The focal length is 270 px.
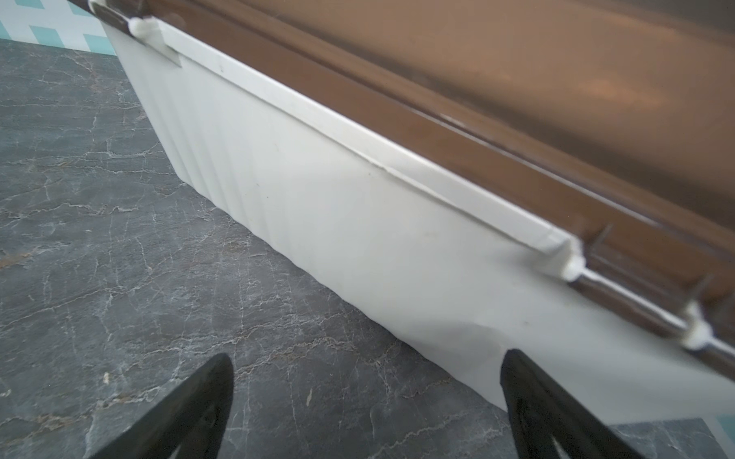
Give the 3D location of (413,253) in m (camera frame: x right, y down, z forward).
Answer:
(0.018, 0.009, 0.111)

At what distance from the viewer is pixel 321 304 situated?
0.191m

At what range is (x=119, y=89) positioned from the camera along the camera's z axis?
0.976ft

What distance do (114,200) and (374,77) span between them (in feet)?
0.782

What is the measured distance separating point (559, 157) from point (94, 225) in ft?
0.917

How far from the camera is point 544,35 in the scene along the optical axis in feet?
0.213

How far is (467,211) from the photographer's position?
0.262 ft

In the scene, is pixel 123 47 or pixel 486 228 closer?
pixel 486 228

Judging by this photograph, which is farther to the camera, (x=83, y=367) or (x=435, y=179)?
(x=83, y=367)

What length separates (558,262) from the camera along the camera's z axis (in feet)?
0.236

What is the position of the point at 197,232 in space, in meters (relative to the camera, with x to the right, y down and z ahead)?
(-0.130, 0.002, 0.207)

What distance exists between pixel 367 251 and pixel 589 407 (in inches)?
4.34

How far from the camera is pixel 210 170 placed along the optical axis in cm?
17.5

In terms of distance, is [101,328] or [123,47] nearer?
[123,47]

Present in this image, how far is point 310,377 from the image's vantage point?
163 millimetres

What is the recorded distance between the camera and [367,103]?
0.269 feet

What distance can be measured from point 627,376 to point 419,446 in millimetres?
105
